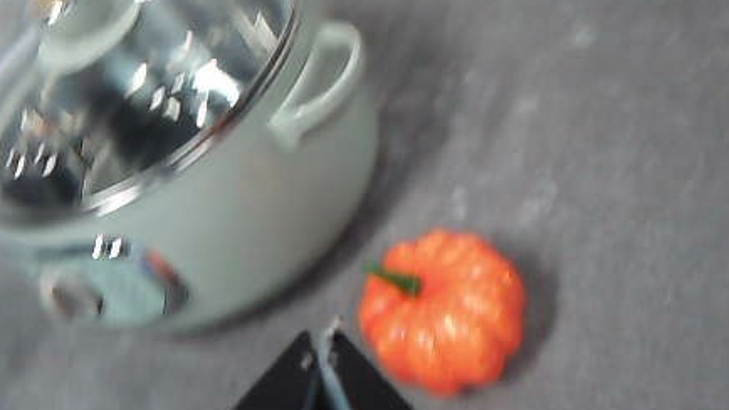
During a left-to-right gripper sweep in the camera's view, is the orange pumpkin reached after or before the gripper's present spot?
After
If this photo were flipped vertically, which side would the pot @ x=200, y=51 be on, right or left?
Left
